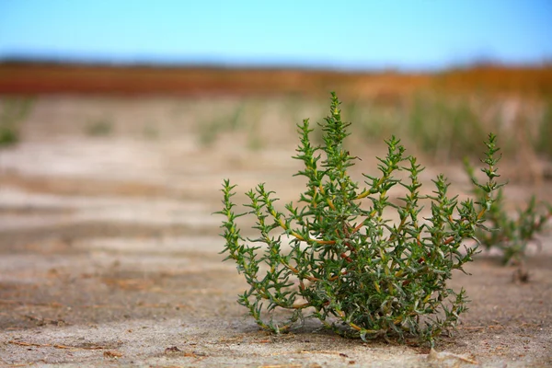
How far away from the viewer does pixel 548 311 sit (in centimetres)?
335

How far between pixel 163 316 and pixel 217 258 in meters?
1.33

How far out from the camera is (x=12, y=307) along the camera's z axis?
3492mm

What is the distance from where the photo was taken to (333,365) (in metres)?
2.39

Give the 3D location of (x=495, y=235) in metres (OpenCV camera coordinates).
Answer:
(1.33, 0.32, 4.47)

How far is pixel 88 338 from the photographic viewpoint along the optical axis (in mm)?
2898

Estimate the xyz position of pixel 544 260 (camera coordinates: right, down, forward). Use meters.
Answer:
(1.66, 0.48, 4.54)

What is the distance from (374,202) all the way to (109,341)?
3.78ft

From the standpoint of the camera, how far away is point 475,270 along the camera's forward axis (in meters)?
4.31

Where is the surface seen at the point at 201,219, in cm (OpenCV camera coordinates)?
(-60, 28, 589)

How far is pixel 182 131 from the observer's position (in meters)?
14.3

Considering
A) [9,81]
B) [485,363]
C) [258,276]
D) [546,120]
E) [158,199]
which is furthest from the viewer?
[9,81]

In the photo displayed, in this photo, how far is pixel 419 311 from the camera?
2566 mm

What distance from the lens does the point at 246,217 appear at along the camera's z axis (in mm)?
6004

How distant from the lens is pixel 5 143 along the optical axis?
10.2 metres

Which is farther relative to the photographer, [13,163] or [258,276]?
[13,163]

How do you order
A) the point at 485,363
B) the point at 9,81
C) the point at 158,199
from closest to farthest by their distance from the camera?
the point at 485,363, the point at 158,199, the point at 9,81

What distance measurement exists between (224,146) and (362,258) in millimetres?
8523

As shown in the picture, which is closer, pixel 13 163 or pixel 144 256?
pixel 144 256

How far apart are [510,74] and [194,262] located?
6.57 m

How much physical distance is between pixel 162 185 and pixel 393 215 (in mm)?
2816

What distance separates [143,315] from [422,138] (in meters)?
6.20

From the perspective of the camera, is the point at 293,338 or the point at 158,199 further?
the point at 158,199
